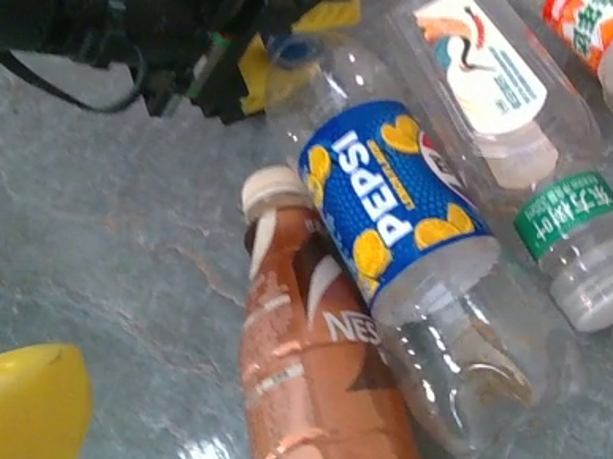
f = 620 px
Hit the white-labelled bottle at pixel (490, 91) sideways toward the farthest side edge of the frame. Which way is that, left or right?

left

If a scanner swept across the photo starting from its left edge, which would it reach first, the white-labelled bottle at pixel (490, 91) or the brown bottle at pixel (309, 390)?

the brown bottle

